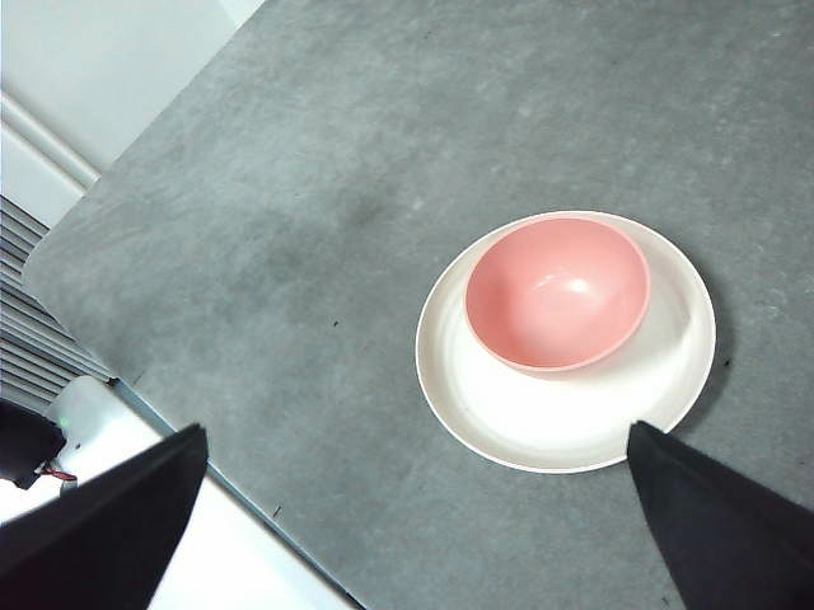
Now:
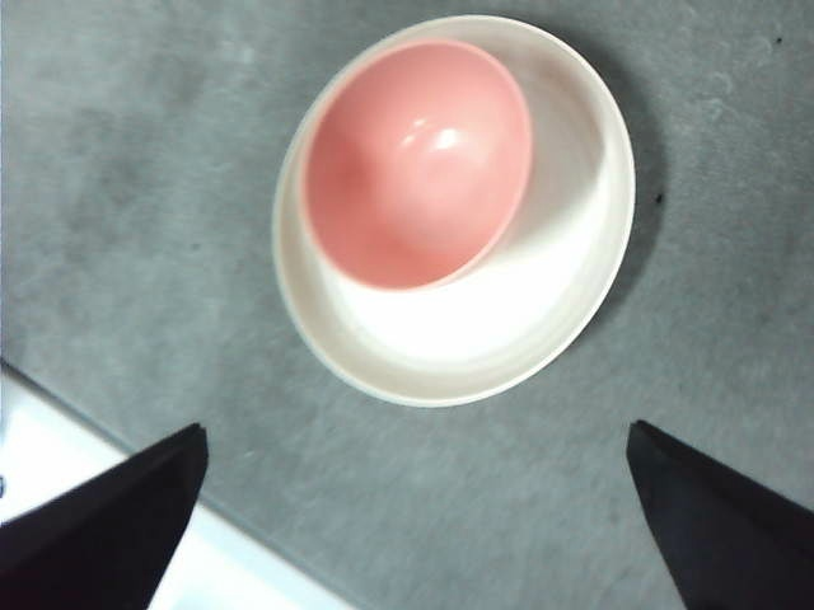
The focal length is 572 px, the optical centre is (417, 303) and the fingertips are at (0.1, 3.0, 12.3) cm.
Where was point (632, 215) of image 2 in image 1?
[710, 366]
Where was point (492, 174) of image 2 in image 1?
[607, 314]
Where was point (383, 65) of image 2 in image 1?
[542, 225]
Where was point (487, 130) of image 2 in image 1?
[611, 285]
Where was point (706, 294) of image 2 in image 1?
[757, 436]
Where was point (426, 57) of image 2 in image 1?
[576, 228]
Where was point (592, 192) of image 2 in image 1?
[675, 348]
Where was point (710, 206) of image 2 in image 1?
[764, 376]
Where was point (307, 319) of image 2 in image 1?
[428, 389]
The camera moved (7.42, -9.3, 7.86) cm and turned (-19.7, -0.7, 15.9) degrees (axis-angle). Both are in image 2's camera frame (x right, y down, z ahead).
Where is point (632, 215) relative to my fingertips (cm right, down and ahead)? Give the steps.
Match in image 1: (710, 366)
Lens distortion: small
Corrected for the turn = (710, 366) rotated by (19.7, 0.7, -15.9) degrees = (711, 79)
Shift in y = 79 - 215 = -136 px
Pixels from centre = 79 - 303 = -224 px
Depth = (focal length * move down - pixels from centre * move ahead) / shift = (572 * (-9.3) - (-224) * 7.86) / (-136) = (-5319.6 - (-1760.64)) / (-136) = -3558.96 / (-136) = 26.2 cm
Right of the camera = (x - centre x) * depth / focal length = (632 - 417) * 26.2 / 572 = 9.8 cm
Down from the camera = (y - centre y) * depth / focal length = (215 - 303) * 26.2 / 572 = -4.0 cm
From the fingertips = (right, down, depth) - fingertips = (9.8, -4.0, 26.2) - (0.1, 3.0, 12.3) = (9.7, -7.0, 13.9) cm
Between the fingers? no
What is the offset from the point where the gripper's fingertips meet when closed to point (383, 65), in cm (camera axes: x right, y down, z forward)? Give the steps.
Match in image 1: (542, 225)
Lens distortion: small
Corrected for the turn = (542, 225) rotated by (19.7, 0.7, -15.9) degrees = (506, -31)
Shift in x = 506 - 383 = 123 px
Pixels from centre = 506 - 417 = 89 px
Depth = (focal length * move right - pixels from centre * move ahead) / shift = (572 * 7.42 - 89 * 7.86) / 123 = (4244.24 - 699.54) / 123 = 3544.7 / 123 = 28.8 cm
Right of the camera = (x - centre x) * depth / focal length = (383 - 417) * 28.8 / 572 = -1.7 cm
Down from the camera = (y - centre y) * depth / focal length = (65 - 303) * 28.8 / 572 = -12.0 cm
From the fingertips = (right, down, depth) - fingertips = (-1.7, -12.0, 28.8) - (0.1, 3.0, 12.3) = (-1.8, -15.0, 16.5) cm
Between the fingers? no
